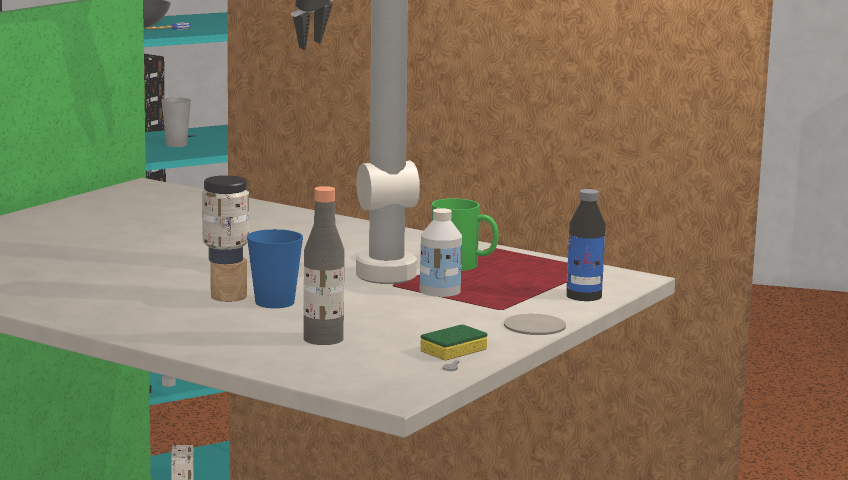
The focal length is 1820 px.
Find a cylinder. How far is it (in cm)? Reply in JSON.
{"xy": [229, 281], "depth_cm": 289.0}
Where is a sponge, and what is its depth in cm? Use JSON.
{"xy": [453, 342], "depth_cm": 264.7}
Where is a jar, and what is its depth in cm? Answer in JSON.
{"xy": [225, 212], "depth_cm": 285.0}
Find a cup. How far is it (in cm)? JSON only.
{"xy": [274, 266], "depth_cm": 284.3}
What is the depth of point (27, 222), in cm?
334.3
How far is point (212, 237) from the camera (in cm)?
286.5
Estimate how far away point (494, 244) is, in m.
3.098
